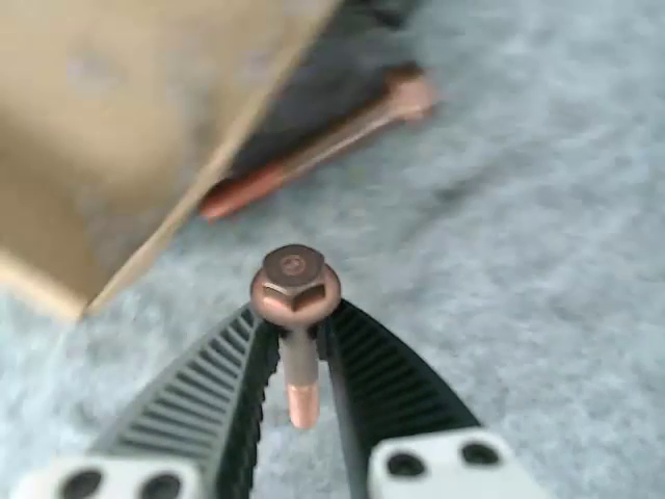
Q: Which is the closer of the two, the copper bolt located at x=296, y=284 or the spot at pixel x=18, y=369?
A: the copper bolt located at x=296, y=284
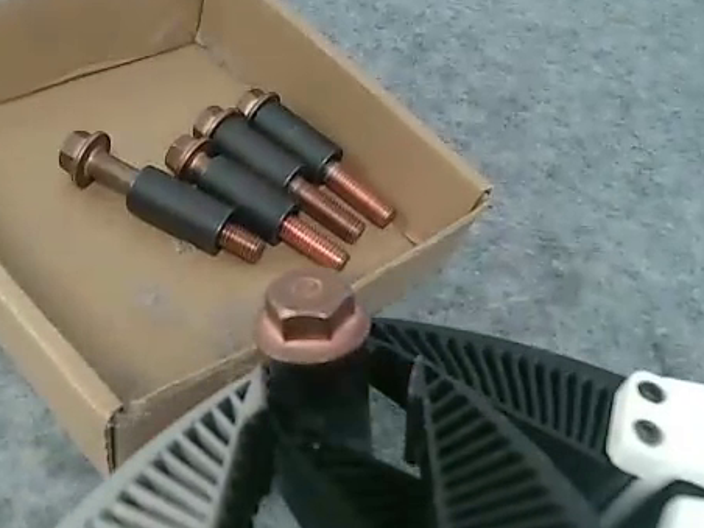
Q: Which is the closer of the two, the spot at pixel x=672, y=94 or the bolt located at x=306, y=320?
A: the bolt located at x=306, y=320
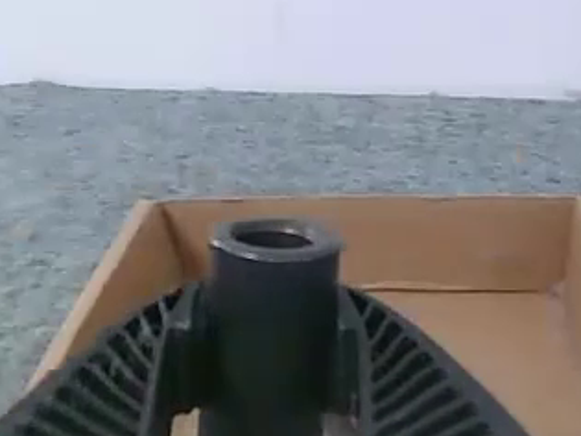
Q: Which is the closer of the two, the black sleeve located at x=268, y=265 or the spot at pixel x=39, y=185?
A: the black sleeve located at x=268, y=265
